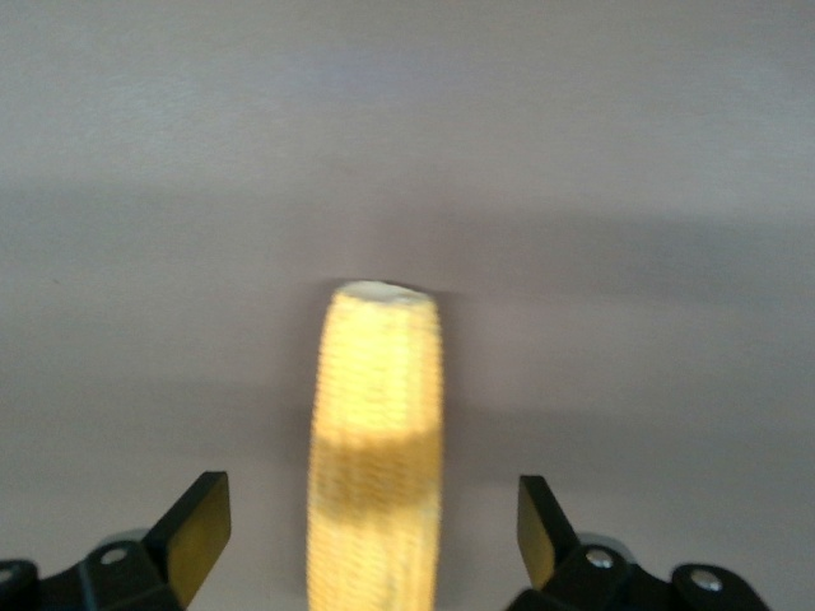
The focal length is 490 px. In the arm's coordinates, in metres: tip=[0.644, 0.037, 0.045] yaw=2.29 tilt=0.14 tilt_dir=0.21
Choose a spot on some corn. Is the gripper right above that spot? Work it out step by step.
Corn: pixel (375, 470)
Spot straight below the gripper: (378, 486)
Gap right in the image ≈ 0.000 m
Gap up in the image ≈ 0.007 m
Image right, in the arm's axes = (cos(yaw), sin(yaw)) = (cos(2.29), sin(2.29)) = (-0.659, 0.752)
Image up, in the arm's axes = (-sin(yaw), cos(yaw)) = (-0.752, -0.659)
Move = gap right * image right + gap up * image up = 0.000 * (-0.659, 0.752) + 0.007 * (-0.752, -0.659) = (-0.005, -0.005) m
New position = tip + move = (0.644, 0.037) + (-0.005, -0.005) = (0.639, 0.032) m
Distance to move = sqrt((-0.005)^2 + (-0.005)^2) = 0.007 m
Lined up (within 0.02 m)? 0.007 < 0.02, so yes
